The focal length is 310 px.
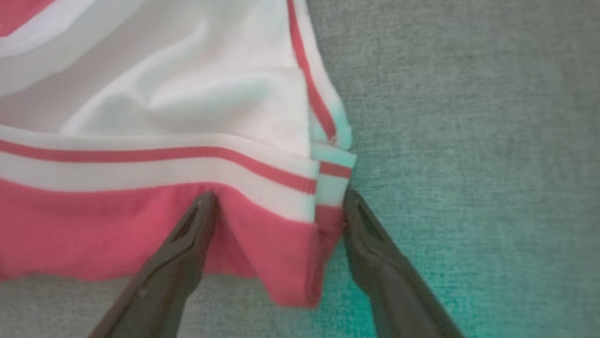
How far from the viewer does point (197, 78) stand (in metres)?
0.093

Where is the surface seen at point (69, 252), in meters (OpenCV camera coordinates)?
(-0.075, 0.027, 0.091)

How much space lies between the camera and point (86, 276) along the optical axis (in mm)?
95

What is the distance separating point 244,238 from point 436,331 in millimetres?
50

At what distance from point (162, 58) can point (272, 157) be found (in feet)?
0.164

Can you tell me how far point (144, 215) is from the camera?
0.093m

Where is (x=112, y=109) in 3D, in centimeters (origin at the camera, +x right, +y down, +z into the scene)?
(-5.7, -1.8, 8.9)

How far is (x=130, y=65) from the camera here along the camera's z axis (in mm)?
95

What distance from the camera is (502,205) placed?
97 mm

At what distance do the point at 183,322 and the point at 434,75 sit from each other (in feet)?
0.384

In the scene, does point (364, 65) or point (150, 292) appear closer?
point (150, 292)

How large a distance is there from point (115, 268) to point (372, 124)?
0.312ft

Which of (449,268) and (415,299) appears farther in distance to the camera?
(449,268)

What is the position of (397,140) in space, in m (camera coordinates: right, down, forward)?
(0.031, -0.009, 0.101)

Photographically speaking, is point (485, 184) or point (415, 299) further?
point (485, 184)

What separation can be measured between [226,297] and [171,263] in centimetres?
3.6

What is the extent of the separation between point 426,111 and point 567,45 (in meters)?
0.049

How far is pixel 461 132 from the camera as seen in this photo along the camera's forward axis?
10.0cm

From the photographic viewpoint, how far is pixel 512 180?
9.8cm

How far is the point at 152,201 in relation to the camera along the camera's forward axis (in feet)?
0.305

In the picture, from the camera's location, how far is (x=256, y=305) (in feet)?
0.326
